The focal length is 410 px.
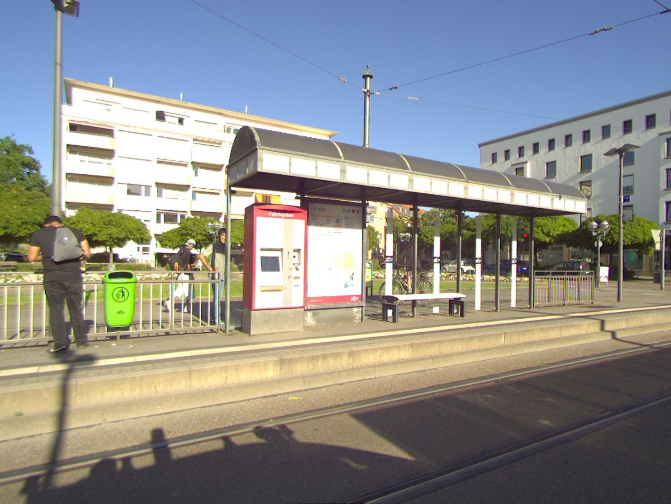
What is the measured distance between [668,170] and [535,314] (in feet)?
146

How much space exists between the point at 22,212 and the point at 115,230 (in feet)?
18.1

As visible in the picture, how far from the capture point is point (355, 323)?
7354mm

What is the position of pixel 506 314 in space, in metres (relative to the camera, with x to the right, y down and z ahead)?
(3.52, 1.24, 8.53)

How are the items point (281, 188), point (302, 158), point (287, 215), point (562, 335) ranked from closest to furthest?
point (302, 158) < point (287, 215) < point (281, 188) < point (562, 335)

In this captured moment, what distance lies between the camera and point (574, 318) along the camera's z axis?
7.97 metres

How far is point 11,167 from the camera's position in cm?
5967

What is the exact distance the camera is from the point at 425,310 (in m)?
9.22

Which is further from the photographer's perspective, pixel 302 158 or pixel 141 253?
pixel 141 253

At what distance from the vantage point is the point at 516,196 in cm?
817

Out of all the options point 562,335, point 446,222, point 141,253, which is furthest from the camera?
point 446,222

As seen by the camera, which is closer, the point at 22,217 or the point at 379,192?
the point at 379,192

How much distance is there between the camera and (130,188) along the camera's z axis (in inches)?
1970

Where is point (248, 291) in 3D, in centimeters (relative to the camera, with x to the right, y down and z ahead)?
(-130, 56, 617)

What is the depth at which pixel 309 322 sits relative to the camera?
730 centimetres

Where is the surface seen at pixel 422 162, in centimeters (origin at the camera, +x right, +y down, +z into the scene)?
(148, -146, 707)

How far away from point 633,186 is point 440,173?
4756 cm

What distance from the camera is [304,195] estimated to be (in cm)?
710

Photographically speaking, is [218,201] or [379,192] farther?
[218,201]

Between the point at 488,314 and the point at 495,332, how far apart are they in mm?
1868

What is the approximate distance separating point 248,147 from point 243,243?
162 cm

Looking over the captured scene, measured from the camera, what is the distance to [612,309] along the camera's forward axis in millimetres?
9517

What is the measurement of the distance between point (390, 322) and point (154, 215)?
165 ft
